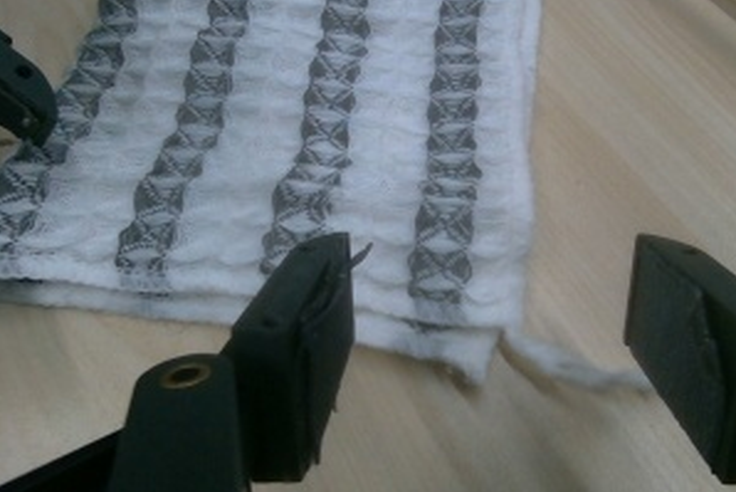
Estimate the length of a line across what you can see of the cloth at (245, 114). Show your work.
Real size ≈ 13.3 cm
Endpoints: (66, 83), (528, 164)
Size in pixels = sqrt((528 - 66)^2 + (164 - 83)^2) = 469 px
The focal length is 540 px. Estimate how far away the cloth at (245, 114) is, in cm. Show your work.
Depth = focal length * real size / size in pixels = 540 * 13.3 / 469 = 15.3 cm
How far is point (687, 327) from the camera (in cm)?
7.8
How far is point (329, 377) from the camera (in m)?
0.079
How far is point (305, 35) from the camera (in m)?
0.162
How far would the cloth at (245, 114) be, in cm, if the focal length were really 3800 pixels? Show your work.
Depth = focal length * real size / size in pixels = 3800 * 13.3 / 469 = 107.8 cm
